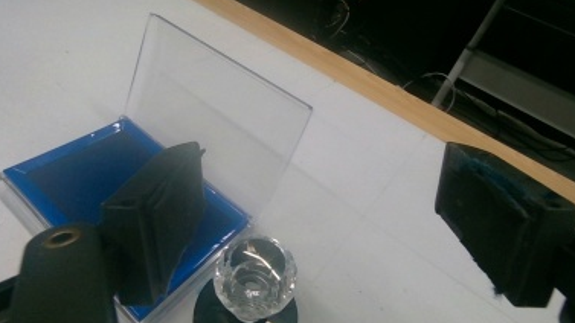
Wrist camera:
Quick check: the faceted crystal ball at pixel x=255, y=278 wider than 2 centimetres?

Yes

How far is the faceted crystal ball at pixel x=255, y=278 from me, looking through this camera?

13.4 centimetres

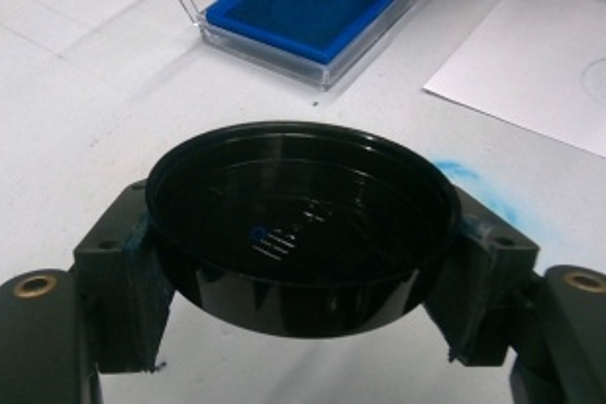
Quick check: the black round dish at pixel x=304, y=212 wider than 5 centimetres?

Yes

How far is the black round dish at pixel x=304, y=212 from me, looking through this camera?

11.6 centimetres

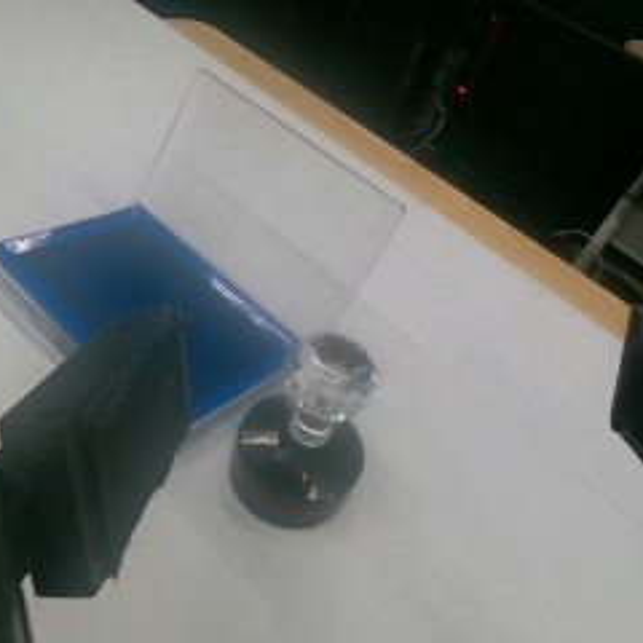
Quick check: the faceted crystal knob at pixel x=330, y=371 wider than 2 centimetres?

Yes

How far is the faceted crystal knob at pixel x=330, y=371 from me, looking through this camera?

20.0 centimetres

